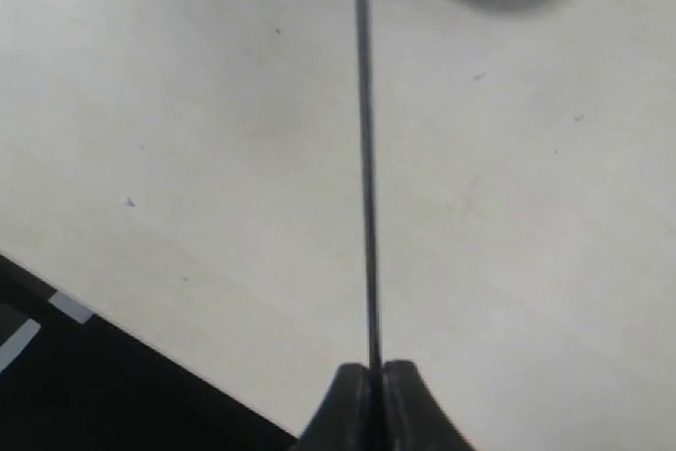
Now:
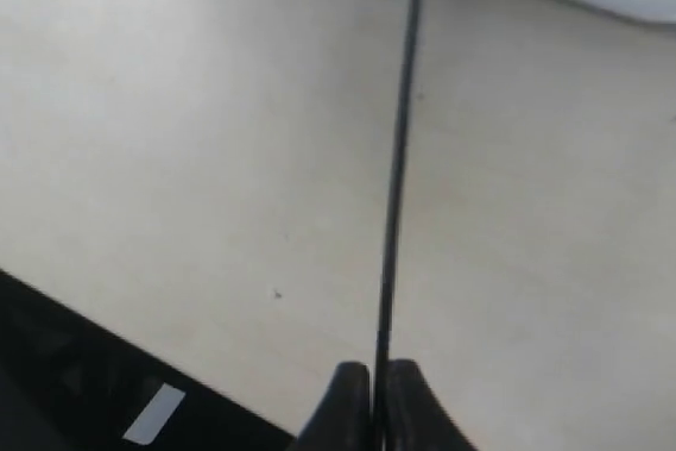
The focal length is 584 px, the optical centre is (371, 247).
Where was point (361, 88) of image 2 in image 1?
[216, 22]
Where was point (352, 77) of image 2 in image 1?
[208, 11]
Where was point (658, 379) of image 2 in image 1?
[441, 293]
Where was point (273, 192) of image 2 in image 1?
[128, 107]
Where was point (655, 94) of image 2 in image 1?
[454, 61]
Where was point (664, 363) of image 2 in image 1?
[446, 280]
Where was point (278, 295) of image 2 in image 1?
[130, 203]
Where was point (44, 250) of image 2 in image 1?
out of view
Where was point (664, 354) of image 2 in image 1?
[446, 273]
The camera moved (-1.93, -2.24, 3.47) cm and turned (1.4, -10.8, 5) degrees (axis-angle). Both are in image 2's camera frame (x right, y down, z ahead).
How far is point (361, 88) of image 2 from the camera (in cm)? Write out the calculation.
Match in image 1: (216, 22)
Lens distortion: small
With the camera's turn undone = (216, 22) rotated by (-1.4, 10.8, -5) degrees = (313, 55)
Disparity in x = 313 - 361 = -48 px
Pixels from centre = 313 - 371 = -58 px
Depth = (focal length × move right - pixels from centre × move ahead) / disparity = (584 × (-1.93) - (-58) × 3.47) / (-48) = (-1127.12 - (-201.26)) / (-48) = -925.86 / (-48) = 19.3 cm
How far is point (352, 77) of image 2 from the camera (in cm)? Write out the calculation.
Match in image 1: (208, 11)
Lens distortion: small
With the camera's turn undone = (208, 11) rotated by (-1.4, 10.8, -5) degrees = (305, 45)
Disparity in x = 305 - 352 = -47 px
Pixels from centre = 305 - 371 = -66 px
Depth = (focal length × move right - pixels from centre × move ahead) / disparity = (584 × (-1.93) - (-66) × 3.47) / (-47) = (-1127.12 - (-229.02)) / (-47) = -898.1 / (-47) = 19.1 cm
